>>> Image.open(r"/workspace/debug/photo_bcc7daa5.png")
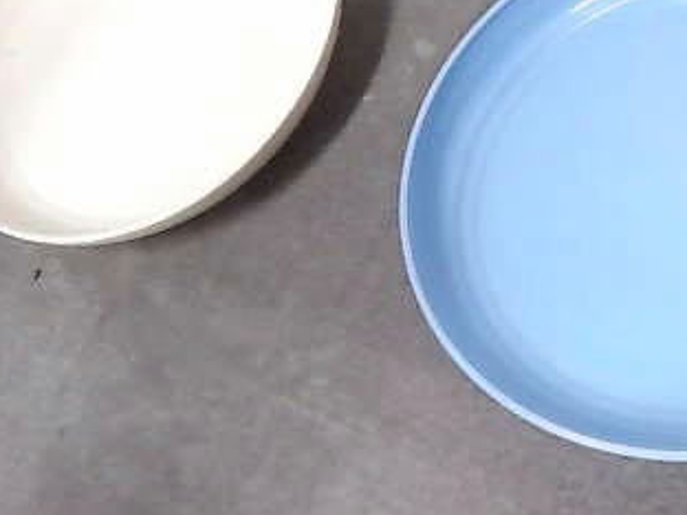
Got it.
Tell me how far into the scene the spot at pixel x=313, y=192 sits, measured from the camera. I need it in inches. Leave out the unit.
15.9
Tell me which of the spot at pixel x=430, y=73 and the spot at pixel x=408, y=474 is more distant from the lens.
spot at pixel x=430, y=73
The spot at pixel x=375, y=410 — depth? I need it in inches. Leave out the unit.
13.9
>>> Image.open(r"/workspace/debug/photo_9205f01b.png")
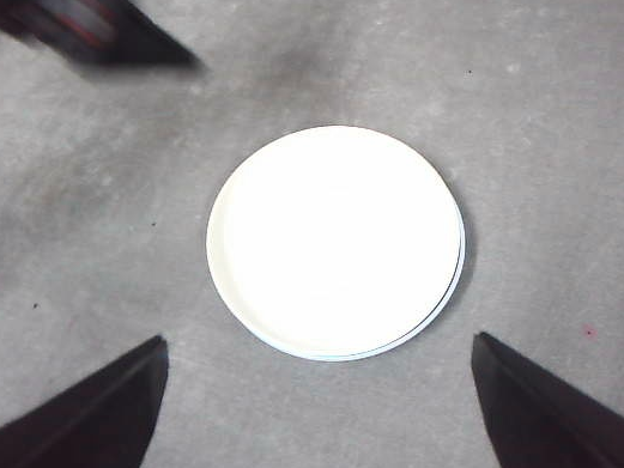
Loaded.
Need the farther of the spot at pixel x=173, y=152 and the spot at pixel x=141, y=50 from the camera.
spot at pixel x=173, y=152
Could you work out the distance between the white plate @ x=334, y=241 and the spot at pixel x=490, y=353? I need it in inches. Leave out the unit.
13.8
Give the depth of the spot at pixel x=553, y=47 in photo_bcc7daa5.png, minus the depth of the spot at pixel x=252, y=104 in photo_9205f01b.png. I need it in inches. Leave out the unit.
-7.4
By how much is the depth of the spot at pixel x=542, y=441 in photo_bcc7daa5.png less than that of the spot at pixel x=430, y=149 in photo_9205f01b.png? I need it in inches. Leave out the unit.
6.8
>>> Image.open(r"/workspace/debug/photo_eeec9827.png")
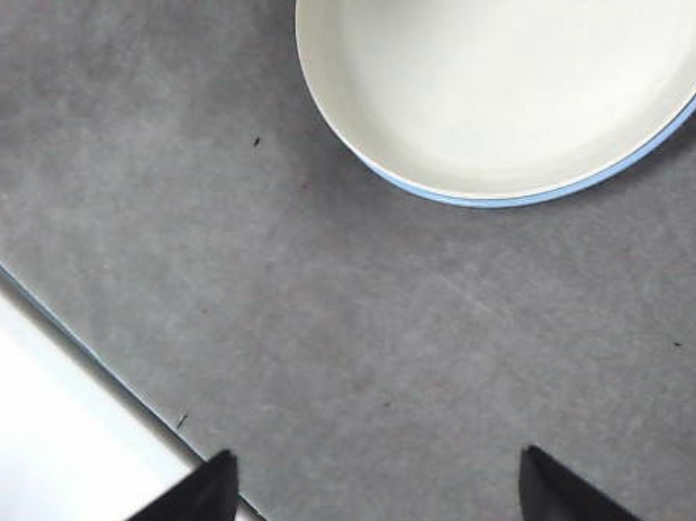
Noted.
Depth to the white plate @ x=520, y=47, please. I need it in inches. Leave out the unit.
13.8
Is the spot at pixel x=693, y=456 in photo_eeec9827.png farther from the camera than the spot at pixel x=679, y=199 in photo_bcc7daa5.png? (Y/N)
N
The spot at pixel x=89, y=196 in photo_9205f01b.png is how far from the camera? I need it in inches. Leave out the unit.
20.8
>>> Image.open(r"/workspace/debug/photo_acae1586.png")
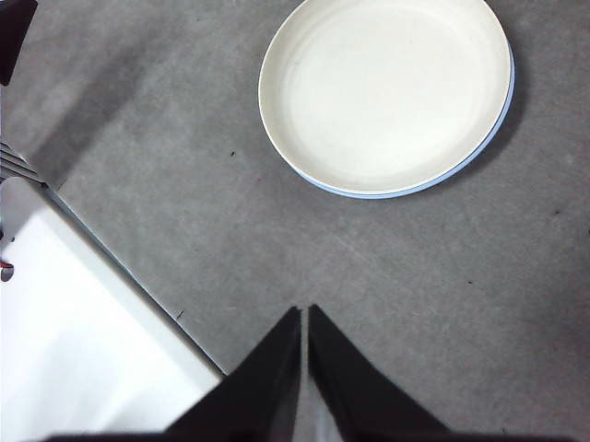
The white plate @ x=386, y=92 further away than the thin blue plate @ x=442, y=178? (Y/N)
Y
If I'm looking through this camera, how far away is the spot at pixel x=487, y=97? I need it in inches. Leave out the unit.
12.7
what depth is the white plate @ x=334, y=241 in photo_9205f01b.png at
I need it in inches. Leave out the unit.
18.1
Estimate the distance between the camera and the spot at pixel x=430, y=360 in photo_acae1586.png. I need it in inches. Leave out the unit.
11.7
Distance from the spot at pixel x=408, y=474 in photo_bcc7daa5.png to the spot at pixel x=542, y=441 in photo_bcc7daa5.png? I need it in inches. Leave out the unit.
1.9
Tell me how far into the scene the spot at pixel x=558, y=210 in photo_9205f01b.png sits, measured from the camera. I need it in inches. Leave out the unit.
17.5
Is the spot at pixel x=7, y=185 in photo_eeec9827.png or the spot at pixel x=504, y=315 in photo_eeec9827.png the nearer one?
spot at pixel x=504, y=315 in photo_eeec9827.png
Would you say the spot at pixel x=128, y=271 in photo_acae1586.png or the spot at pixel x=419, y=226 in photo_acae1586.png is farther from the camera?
spot at pixel x=128, y=271 in photo_acae1586.png
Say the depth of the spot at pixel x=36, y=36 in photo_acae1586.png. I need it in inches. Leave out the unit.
21.9
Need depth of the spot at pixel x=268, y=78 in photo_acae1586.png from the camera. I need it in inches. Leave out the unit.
15.3
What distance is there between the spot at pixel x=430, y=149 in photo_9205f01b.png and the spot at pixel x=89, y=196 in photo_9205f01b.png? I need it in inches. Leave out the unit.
13.0
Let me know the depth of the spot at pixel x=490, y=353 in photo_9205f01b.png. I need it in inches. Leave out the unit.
4.3
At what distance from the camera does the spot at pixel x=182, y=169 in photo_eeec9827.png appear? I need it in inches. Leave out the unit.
16.3
